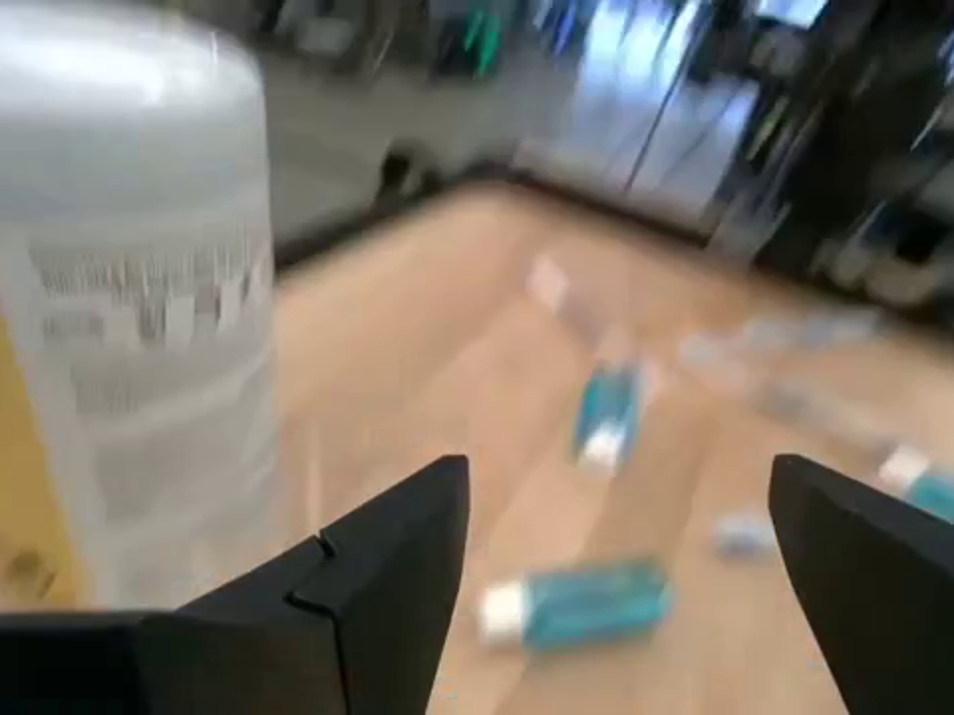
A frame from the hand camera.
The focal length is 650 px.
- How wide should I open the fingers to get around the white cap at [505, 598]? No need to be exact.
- 2 centimetres.
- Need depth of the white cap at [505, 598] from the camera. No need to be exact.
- 28 centimetres.
